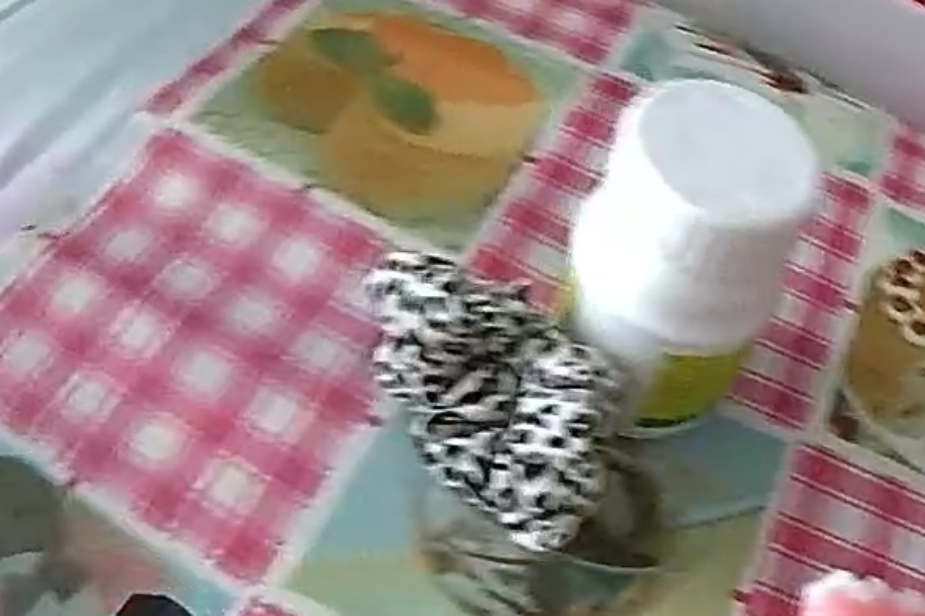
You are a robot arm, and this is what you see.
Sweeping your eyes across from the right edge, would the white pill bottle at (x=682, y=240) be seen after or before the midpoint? before
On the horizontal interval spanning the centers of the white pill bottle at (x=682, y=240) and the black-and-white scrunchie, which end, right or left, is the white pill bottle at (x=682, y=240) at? right
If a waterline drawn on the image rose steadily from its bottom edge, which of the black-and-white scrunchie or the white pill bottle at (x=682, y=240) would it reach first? the black-and-white scrunchie
